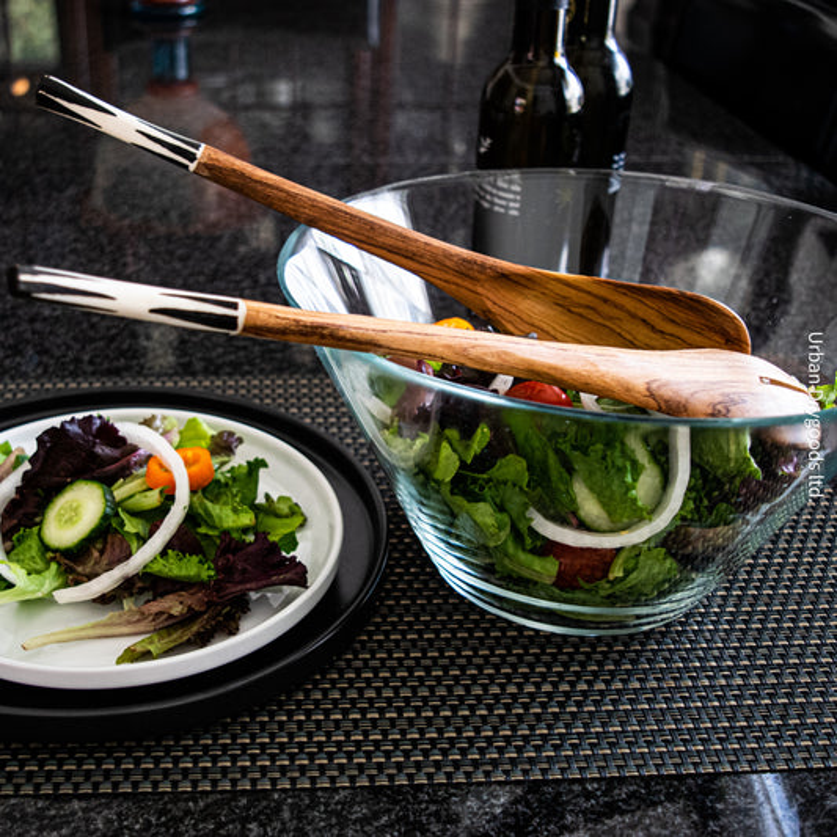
**The wooden salad server near (460, 347), length end to end (centimetres)? Return JSON.**
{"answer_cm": 31.6}

**Can you tell whether the sliced cucumber near (643, 490) is broader than 5 cm? Return JSON.**
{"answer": false}

**Roughly how long would you say the cherry tomato half near (540, 393) is (centimetres)? Return JSON.**
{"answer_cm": 2.8}

